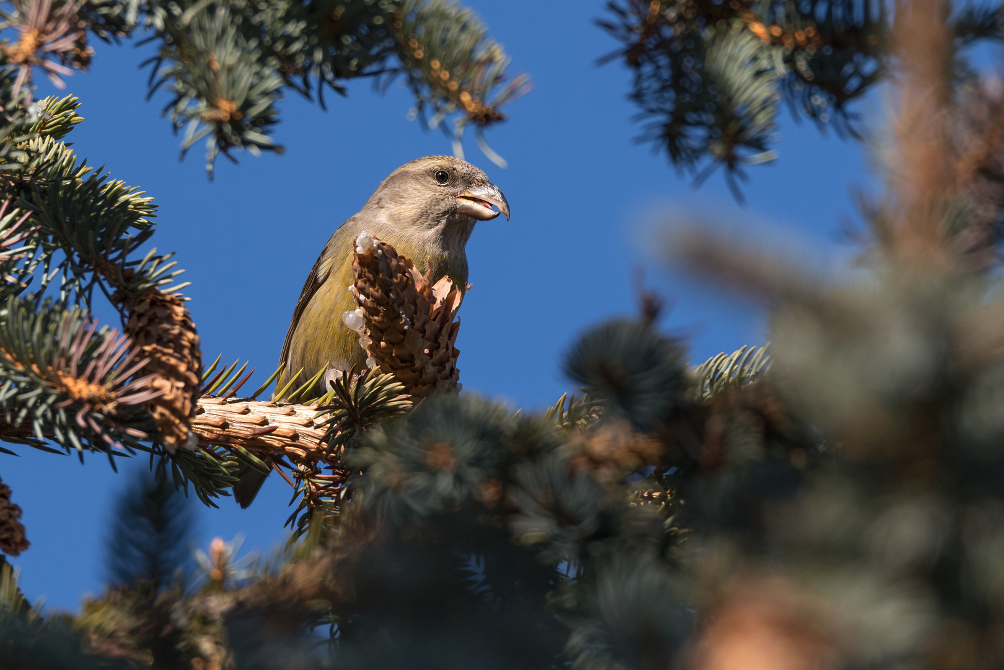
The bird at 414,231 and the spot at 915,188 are 11.0 in apart.
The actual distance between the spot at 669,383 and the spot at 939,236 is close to 1.8 in.
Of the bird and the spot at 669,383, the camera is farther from the bird.
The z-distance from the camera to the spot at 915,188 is 6.9 in.
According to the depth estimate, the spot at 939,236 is 6.9 in from the camera.
